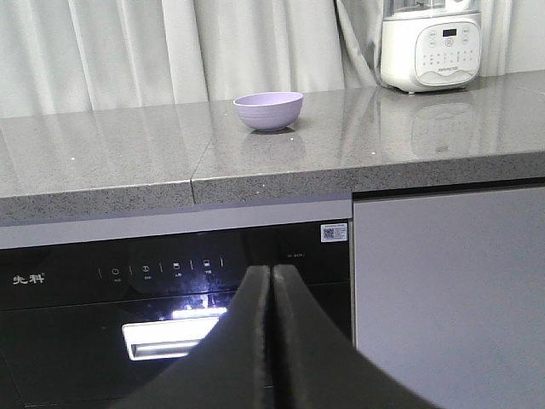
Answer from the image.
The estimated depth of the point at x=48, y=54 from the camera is 1135 mm.
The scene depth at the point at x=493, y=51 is 1130 mm.
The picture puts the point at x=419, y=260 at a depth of 654 mm.
